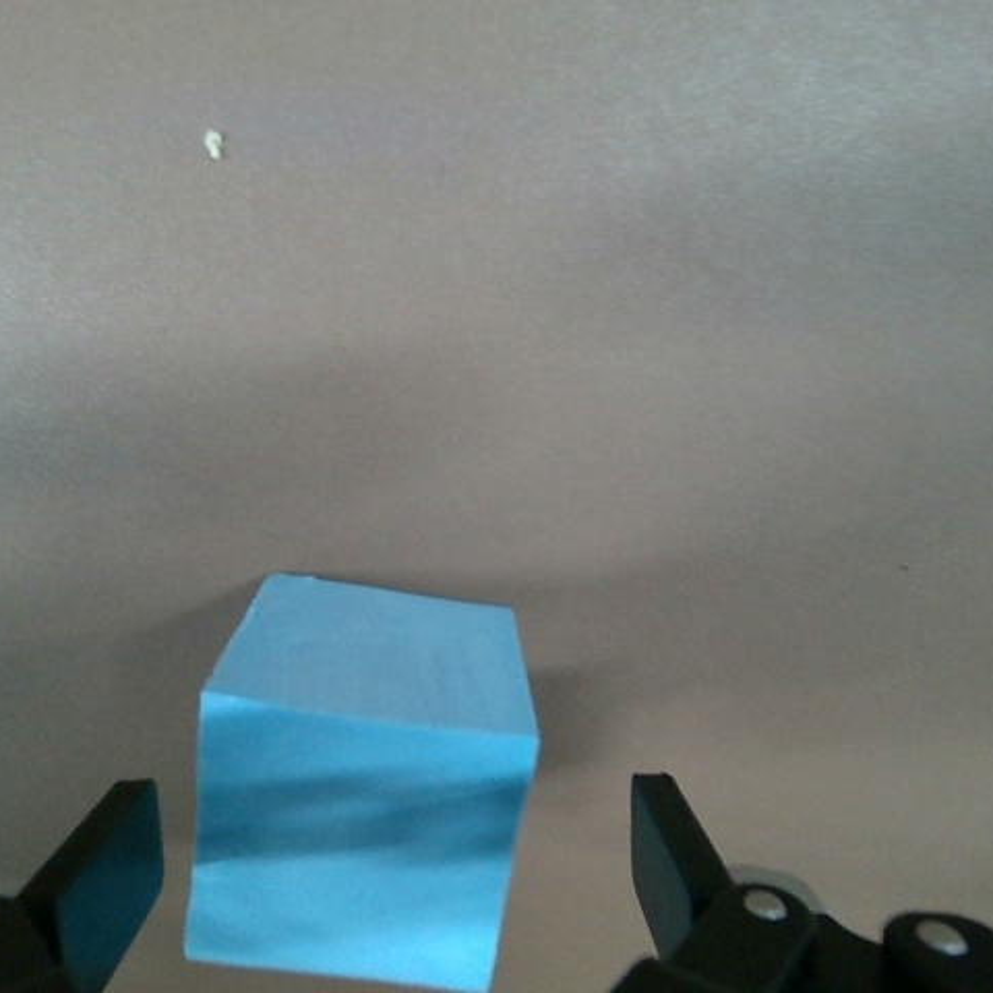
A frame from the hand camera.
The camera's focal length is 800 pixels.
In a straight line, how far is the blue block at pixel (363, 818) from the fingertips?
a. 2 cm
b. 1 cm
a.
